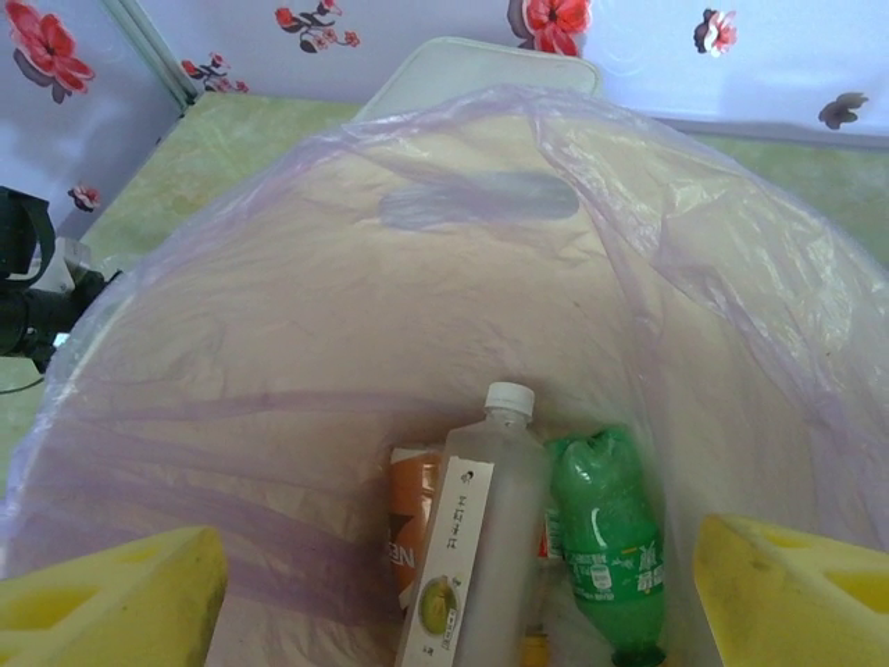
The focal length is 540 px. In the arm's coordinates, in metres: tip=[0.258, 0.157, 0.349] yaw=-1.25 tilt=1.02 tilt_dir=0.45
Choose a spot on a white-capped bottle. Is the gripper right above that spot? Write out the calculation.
White-capped bottle: at (479, 544)
Where the gripper would land: (562, 641)
Error right in the picture ~ -0.034 m
Error up in the picture ~ 0.044 m
Picture right, in the arm's axes = (cos(yaw), sin(yaw)) = (cos(-1.25), sin(-1.25)) = (0.315, -0.949)
Picture up, in the arm's axes = (-sin(yaw), cos(yaw)) = (0.949, 0.315)
Move = error right * picture right + error up * picture up = -0.034 * (0.315, -0.949) + 0.044 * (0.949, 0.315) = (0.031, 0.046) m
Goal = tip + move = (0.258, 0.157) + (0.031, 0.046) = (0.289, 0.203) m
Distance to move = sqrt(0.031**2 + 0.046**2) = 0.055 m
Lined up (within 0.02 m)? 0.055 >= 0.02, so no
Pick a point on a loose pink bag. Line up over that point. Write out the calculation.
Loose pink bag: at (723, 236)
Where the gripper would land: (562, 641)
Error right in the picture ~ 0.078 m
Error up in the picture ~ 0.097 m
Picture right, in the arm's axes = (cos(yaw), sin(yaw)) = (cos(-1.25), sin(-1.25)) = (0.315, -0.949)
Picture up, in the arm's axes = (-sin(yaw), cos(yaw)) = (0.949, 0.315)
Move = error right * picture right + error up * picture up = 0.078 * (0.315, -0.949) + 0.097 * (0.949, 0.315) = (0.117, -0.043) m
Goal = tip + move = (0.258, 0.157) + (0.117, -0.043) = (0.375, 0.114) m
Distance to move = sqrt(0.117**2 + (-0.043)**2) = 0.125 m
Lined up to begin with (within 0.02 m)? 0.125 >= 0.02, so no
